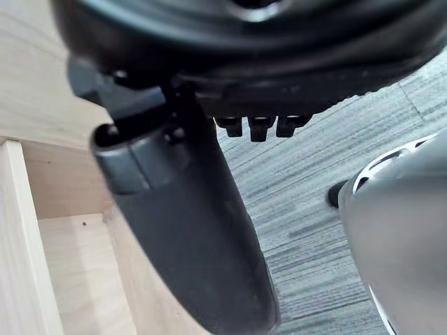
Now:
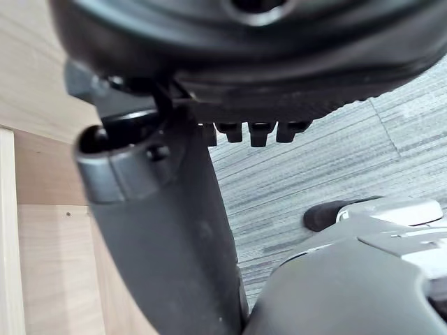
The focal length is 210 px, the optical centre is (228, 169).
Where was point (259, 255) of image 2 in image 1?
[285, 241]
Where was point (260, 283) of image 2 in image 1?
[289, 269]
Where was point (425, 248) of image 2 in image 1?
out of view
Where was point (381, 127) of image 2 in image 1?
[400, 91]
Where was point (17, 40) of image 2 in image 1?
[13, 36]
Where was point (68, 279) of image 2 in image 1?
[95, 288]
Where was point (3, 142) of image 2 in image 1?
[12, 155]
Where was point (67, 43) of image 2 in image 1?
on the gripper
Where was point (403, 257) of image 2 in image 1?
out of view
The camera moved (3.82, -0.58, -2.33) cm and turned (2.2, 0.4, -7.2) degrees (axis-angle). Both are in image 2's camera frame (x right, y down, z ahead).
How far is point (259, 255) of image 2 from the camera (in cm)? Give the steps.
Same point in image 1: (285, 241)
Lens distortion: small
With the camera's turn undone = (285, 241) rotated by (-2.2, -0.4, 7.2) degrees = (274, 257)
Shift in x = 274 − 259 = 15 px
Pixels from centre = 274 − 228 = 46 px
Depth = (focal length × move right − pixels from centre × move ahead) ÷ shift = (210 × 3.82 − 46 × (-2.33)) ÷ 15 = (802.2 − (-107.18)) ÷ 15 = 909.38 ÷ 15 = 60.6 cm
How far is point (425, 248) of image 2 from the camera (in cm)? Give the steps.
Same point in image 1: out of view, so can't triangulate
Depth by eye ≈ 10.3 cm
